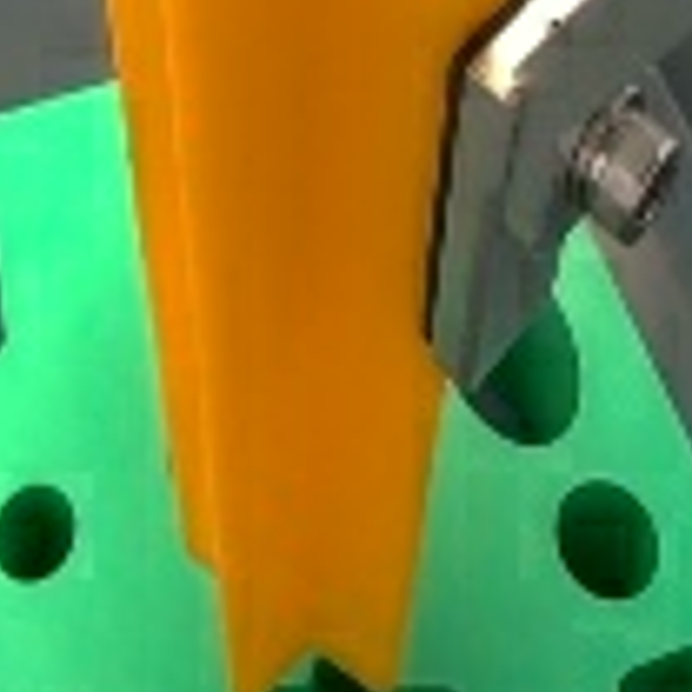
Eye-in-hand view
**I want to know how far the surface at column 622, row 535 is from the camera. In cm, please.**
Around 28.6 centimetres.

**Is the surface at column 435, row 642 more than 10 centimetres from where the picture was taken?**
yep

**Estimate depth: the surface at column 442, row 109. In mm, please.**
The camera is 129 millimetres from the surface at column 442, row 109.

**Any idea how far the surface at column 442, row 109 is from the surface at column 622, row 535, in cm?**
About 17.9 centimetres apart.

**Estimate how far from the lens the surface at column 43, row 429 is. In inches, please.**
10.9 inches.

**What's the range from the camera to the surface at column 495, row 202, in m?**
It's about 0.128 metres away.

